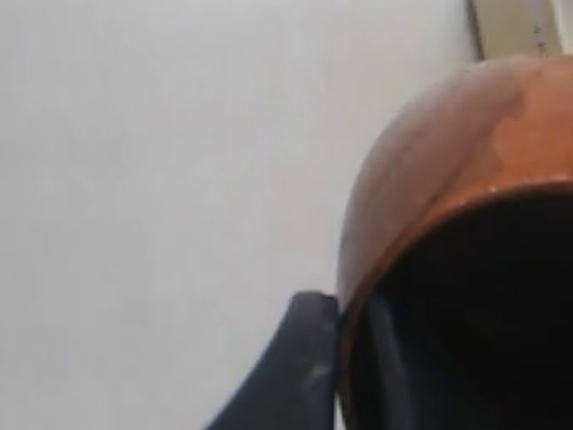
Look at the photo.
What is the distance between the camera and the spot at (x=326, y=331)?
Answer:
Around 10.3 centimetres.
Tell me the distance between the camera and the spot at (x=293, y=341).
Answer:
Around 10.1 centimetres.
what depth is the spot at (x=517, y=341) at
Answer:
Around 16.0 centimetres.
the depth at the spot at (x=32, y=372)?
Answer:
Around 35.8 centimetres.
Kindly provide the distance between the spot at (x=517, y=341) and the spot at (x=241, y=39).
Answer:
Around 24.5 centimetres.
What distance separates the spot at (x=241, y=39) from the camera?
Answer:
Around 37.1 centimetres.
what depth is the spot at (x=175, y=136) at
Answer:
Around 36.7 centimetres.
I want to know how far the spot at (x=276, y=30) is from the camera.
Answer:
Around 37.3 centimetres.
